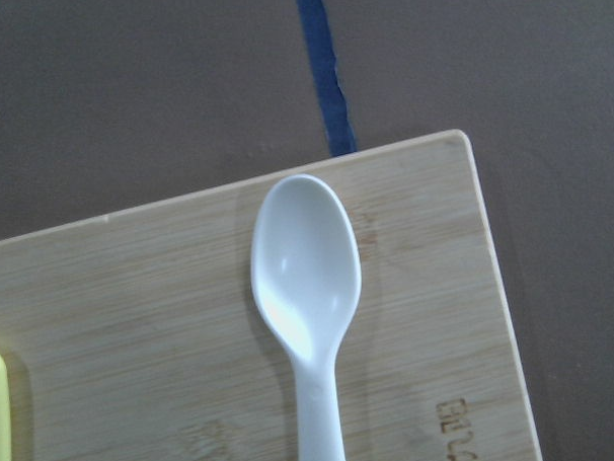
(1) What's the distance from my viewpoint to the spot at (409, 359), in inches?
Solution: 5.9
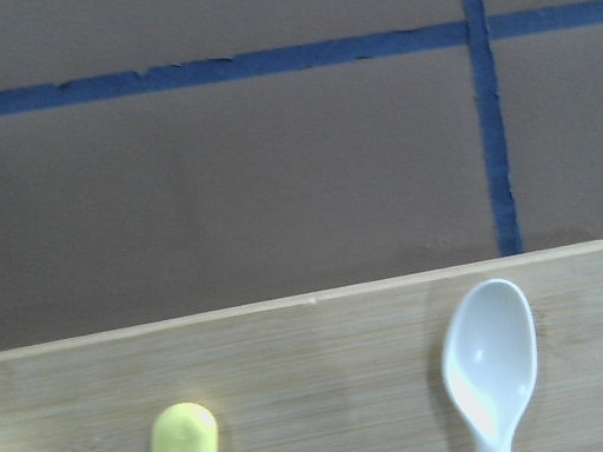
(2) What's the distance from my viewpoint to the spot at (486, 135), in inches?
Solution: 8.5
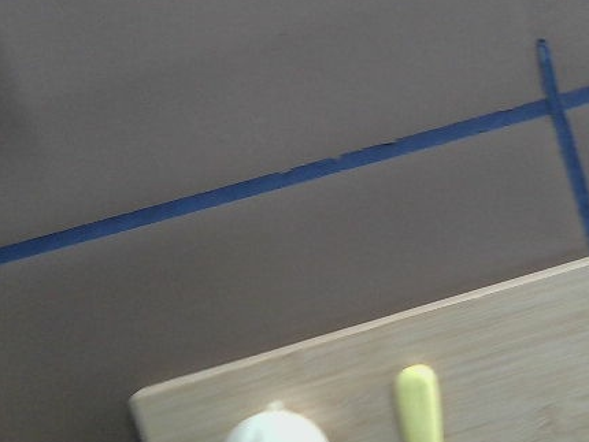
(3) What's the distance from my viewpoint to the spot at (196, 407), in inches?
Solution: 14.2
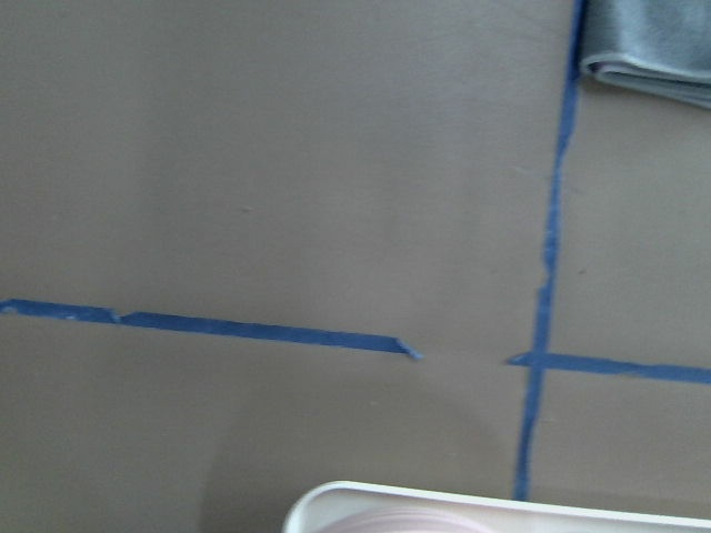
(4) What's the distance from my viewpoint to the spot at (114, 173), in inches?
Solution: 12.7
